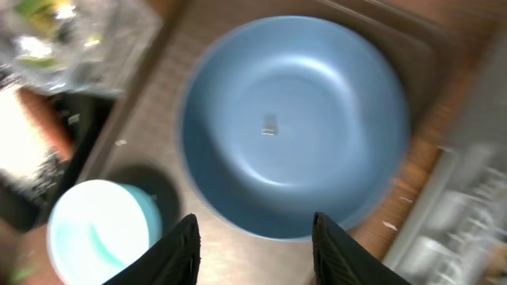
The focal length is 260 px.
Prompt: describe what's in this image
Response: A blurry top-down view of a round blue-grey plate on a brown surface, with a white and teal round item at lower left, other clutter around the edges and two dark gripper fingertips at the bottom.

Prompt: depth from camera for the blue plate at pixel (x=293, y=119)
Use cm. Format: JSON
Response: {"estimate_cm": 27.2}

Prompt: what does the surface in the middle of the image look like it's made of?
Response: brown wood or wood-look material

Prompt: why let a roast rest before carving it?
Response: Resting lets the juices settle back into the meat so less runs out when you cut it.

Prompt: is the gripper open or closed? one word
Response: Open

